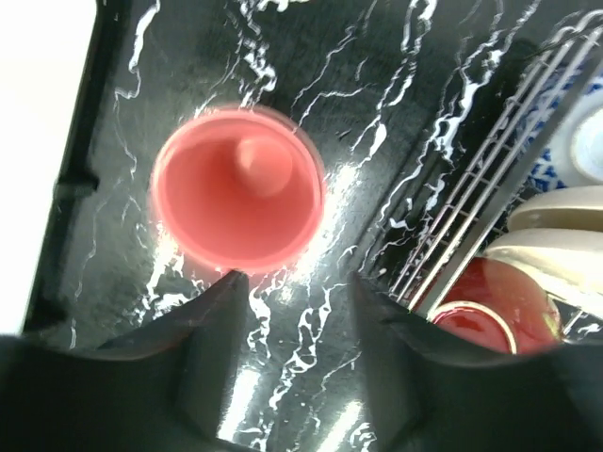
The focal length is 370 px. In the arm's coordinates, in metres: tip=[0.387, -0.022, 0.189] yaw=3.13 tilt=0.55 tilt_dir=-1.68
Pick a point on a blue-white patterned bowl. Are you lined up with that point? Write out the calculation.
Blue-white patterned bowl: at (570, 162)
Spot straight below the gripper: (293, 236)
Error right in the picture ≈ 0.170 m
Error up in the picture ≈ 0.036 m
Picture right, in the arm's axes = (cos(yaw), sin(yaw)) = (cos(3.13), sin(3.13)) = (-1.000, 0.012)
Picture up, in the arm's axes = (-sin(yaw), cos(yaw)) = (-0.012, -1.000)
Move = error right × picture right + error up × picture up = 0.170 × (-1.000, 0.012) + 0.036 × (-0.012, -1.000) = (-0.170, -0.034) m
New position = tip + move = (0.387, -0.022) + (-0.170, -0.034) = (0.217, -0.056) m
Length of the move = √((-0.170)² + (-0.034)²) = 0.173 m
Lined up (within 0.02 m)? 0.173 ≥ 0.02, so no
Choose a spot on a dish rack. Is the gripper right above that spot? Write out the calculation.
Dish rack: at (440, 251)
Spot straight below the gripper: (293, 236)
Error right in the picture ≈ 0.140 m
Error up in the picture ≈ -0.060 m
Picture right, in the arm's axes = (cos(yaw), sin(yaw)) = (cos(3.13), sin(3.13)) = (-1.000, 0.012)
Picture up, in the arm's axes = (-sin(yaw), cos(yaw)) = (-0.012, -1.000)
Move = error right × picture right + error up × picture up = 0.140 × (-1.000, 0.012) + (-0.060) × (-0.012, -1.000) = (-0.139, 0.062) m
New position = tip + move = (0.387, -0.022) + (-0.139, 0.062) = (0.248, 0.040) m
Length of the move = √((-0.139)² + 0.062²) = 0.152 m
Lined up (within 0.02 m)? 0.152 ≥ 0.02, so no
